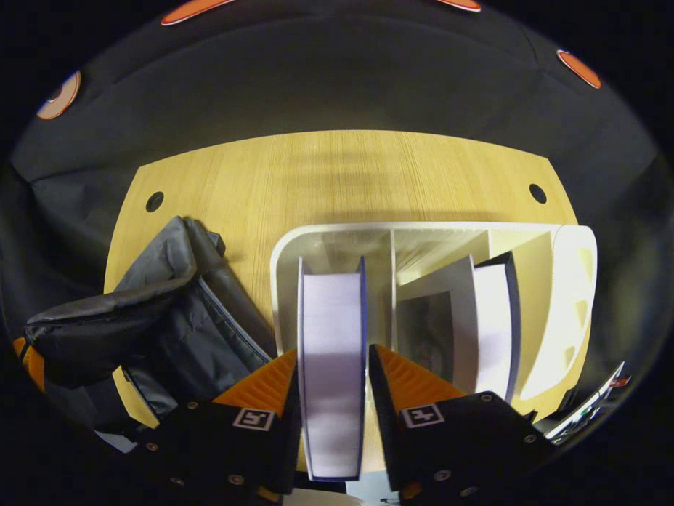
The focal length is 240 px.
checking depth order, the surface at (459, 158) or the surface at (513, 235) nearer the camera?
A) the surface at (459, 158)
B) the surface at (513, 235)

B

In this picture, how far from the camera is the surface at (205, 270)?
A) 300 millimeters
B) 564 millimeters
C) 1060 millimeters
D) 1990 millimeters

A

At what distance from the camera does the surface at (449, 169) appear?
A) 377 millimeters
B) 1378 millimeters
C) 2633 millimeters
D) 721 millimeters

A

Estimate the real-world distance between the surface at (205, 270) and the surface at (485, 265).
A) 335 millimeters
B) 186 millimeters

A

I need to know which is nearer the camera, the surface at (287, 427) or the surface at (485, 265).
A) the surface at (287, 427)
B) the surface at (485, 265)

A

